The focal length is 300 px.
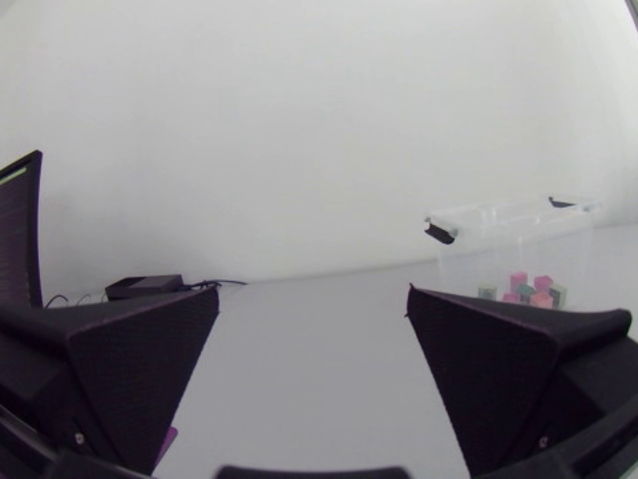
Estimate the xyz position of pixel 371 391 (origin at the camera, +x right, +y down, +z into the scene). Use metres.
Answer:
(0.065, 0.189, 0.337)

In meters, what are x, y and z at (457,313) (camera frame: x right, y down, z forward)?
(0.038, 0.021, 0.075)

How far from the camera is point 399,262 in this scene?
79.5 cm

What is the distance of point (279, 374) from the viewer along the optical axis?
15.76 inches

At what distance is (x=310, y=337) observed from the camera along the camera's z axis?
49.9 centimetres

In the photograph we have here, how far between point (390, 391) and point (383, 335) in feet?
0.462

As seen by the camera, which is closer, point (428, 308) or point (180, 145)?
point (428, 308)

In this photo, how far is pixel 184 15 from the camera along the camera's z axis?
689mm

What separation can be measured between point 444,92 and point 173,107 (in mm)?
775

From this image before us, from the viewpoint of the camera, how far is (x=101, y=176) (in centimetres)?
82.0

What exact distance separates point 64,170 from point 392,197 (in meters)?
1.183

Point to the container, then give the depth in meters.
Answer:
(513, 240), 0.334 meters

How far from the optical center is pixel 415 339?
0.431 metres

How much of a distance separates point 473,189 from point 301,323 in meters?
0.568

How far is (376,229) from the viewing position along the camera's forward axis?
0.781 m

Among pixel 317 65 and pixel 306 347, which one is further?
pixel 317 65

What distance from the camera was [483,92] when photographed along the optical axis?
2.206 ft
